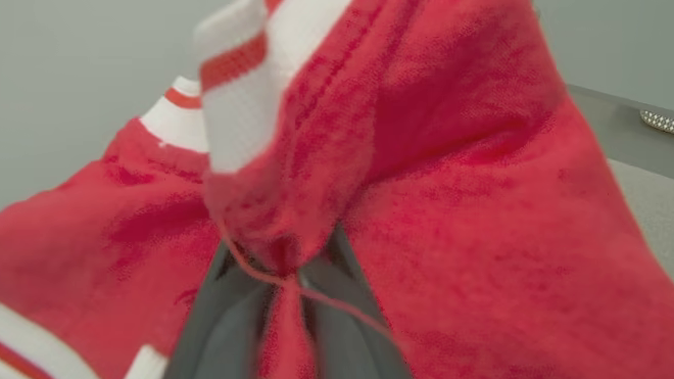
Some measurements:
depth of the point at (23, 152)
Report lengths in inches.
The camera is 21 inches from the point at (23, 152).
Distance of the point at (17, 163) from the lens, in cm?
It's 53 centimeters away.
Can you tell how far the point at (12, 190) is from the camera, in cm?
Roughly 53 centimeters.
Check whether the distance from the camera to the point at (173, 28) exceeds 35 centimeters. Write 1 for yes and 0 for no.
1
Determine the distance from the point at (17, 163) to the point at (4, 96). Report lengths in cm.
Estimated: 8 centimeters.
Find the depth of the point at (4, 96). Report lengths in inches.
I'd estimate 19 inches.
